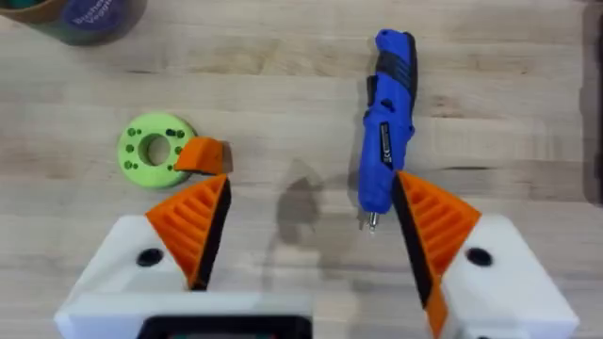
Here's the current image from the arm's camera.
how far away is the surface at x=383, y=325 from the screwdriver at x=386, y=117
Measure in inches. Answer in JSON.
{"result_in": 9.0}
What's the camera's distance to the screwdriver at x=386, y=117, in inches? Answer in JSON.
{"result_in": 14.3}
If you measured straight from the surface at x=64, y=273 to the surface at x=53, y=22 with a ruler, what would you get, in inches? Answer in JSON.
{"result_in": 11.1}
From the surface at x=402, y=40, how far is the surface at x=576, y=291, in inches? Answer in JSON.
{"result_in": 13.0}
